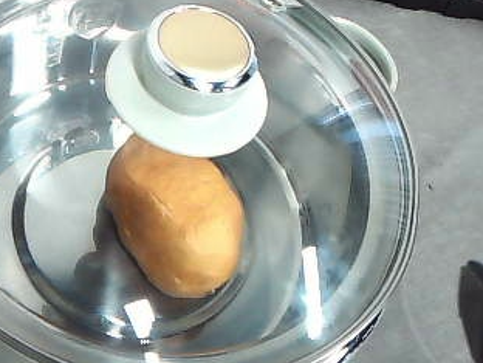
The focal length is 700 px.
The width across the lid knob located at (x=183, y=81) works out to 6 centimeters.
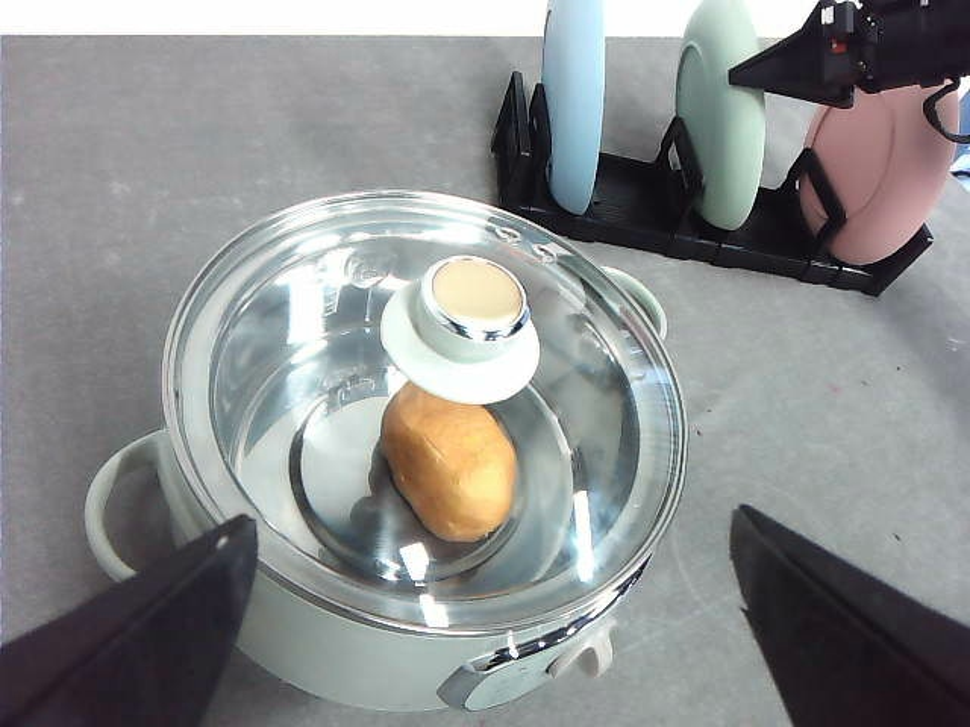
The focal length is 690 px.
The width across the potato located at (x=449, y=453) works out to 9 centimeters.
